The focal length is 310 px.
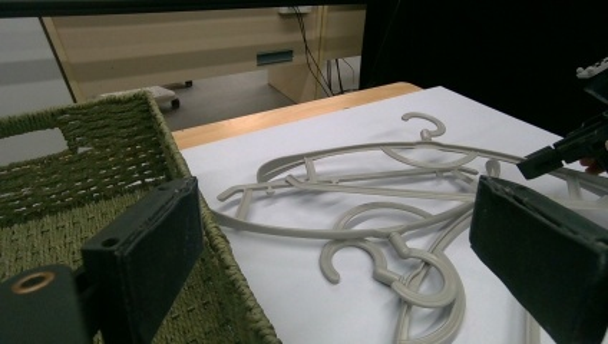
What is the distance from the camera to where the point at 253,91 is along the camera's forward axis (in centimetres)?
210.2

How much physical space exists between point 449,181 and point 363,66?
4.040 ft

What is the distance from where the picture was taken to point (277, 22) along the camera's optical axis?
151.8cm

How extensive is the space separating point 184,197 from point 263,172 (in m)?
0.33

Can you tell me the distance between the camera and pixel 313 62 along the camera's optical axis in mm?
1728

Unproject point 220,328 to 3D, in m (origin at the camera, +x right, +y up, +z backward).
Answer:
(-0.066, -0.123, -0.242)

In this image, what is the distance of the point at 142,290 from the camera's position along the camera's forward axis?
0.06m

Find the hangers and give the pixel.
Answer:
[373,215]

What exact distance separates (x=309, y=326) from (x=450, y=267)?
5.88 inches

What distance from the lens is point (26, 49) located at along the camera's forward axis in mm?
1035

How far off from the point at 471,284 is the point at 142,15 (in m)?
1.41

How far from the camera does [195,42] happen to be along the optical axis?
4.486 feet

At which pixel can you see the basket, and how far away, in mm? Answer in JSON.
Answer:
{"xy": [92, 144], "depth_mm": 322}

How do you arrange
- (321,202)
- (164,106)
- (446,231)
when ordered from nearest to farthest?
1. (446,231)
2. (321,202)
3. (164,106)

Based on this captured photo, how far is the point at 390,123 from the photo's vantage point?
55.8cm

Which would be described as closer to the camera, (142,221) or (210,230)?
(142,221)

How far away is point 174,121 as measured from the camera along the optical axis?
1707 millimetres

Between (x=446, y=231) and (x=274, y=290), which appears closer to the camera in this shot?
(x=274, y=290)

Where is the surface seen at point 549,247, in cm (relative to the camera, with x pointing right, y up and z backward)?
(5.4, -1.7, -6.8)
